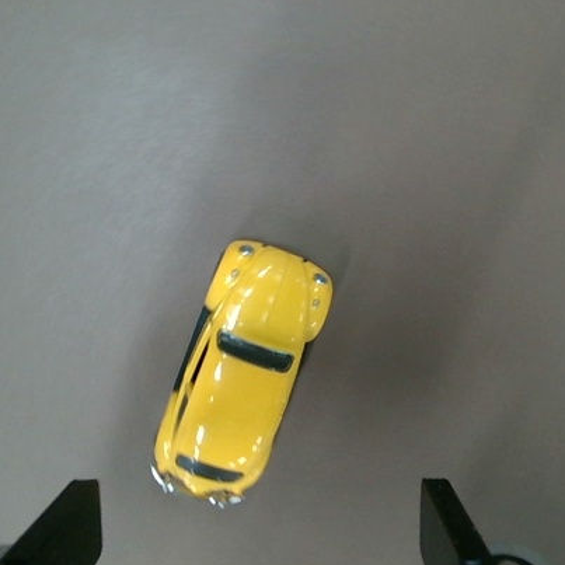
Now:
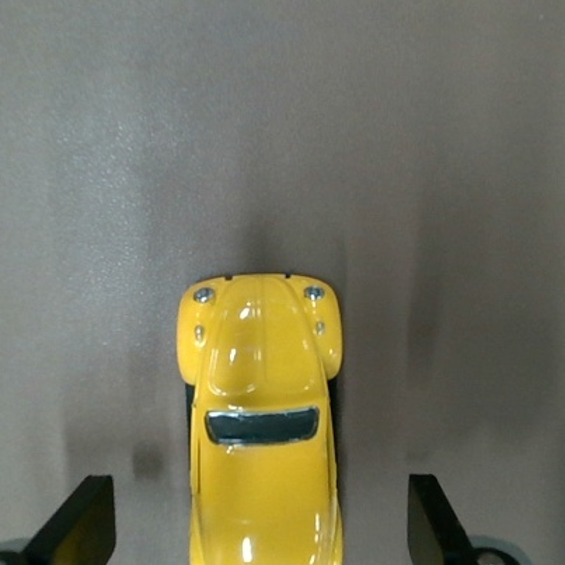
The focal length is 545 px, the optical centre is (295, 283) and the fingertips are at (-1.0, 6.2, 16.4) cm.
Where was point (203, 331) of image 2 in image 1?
[238, 275]
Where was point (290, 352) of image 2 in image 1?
[290, 313]
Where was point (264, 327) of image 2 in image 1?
[279, 288]
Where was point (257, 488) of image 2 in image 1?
[232, 391]
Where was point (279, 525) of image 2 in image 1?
[233, 422]
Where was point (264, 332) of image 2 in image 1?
[278, 292]
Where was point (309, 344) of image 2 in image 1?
[304, 312]
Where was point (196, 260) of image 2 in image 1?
[246, 224]
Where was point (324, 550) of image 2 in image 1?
[255, 459]
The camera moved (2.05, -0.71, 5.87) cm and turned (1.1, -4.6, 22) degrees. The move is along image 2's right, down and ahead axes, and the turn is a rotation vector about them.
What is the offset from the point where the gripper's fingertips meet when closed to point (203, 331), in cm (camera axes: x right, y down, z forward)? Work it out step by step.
Same point in image 1: (238, 275)
Lens distortion: small
Without the rotation = (238, 275) rotated by (-1.1, 4.6, -22) degrees = (284, 299)
Disparity in x = 284 - 203 = 81 px
Pixels from centre = 284 - 295 = -11 px
Depth = (focal length · move right - pixels from centre · move ahead) / disparity = (545 · 2.05 - (-11) · 5.87) / 81 = (1117.25 - (-64.57)) / 81 = 1181.82 / 81 = 14.6 cm
Right of the camera = (x - centre x) · depth / focal length = (203 - 295) · 14.6 / 545 = -2.5 cm
Down from the camera = (y - centre y) · depth / focal length = (331 - 283) · 14.6 / 545 = 1.3 cm
Offset = (right, down, depth) - fingertips = (-2.5, 1.3, 14.6) - (-1.0, 6.2, 16.4) = (-1.5, -4.9, -1.8) cm
Between the fingers? no
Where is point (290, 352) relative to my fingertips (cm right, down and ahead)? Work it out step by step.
Same point in image 1: (290, 313)
Lens distortion: small
Without the rotation = (290, 313) rotated by (-1.1, 4.6, -22) degrees = (346, 315)
Disparity in x = 346 - 290 = 56 px
Pixels from centre = 346 - 295 = 51 px
Depth = (focal length · move right - pixels from centre · move ahead) / disparity = (545 · 2.05 - 51 · 5.87) / 56 = (1117.25 - 299.37) / 56 = 817.88 / 56 = 14.6 cm
Right of the camera = (x - centre x) · depth / focal length = (290 - 295) · 14.6 / 545 = -0.1 cm
Down from the camera = (y - centre y) · depth / focal length = (352 - 283) · 14.6 / 545 = 1.8 cm
Offset = (right, down, depth) - fingertips = (-0.1, 1.8, 14.6) - (-1.0, 6.2, 16.4) = (0.9, -4.4, -1.8) cm
Between the fingers? no
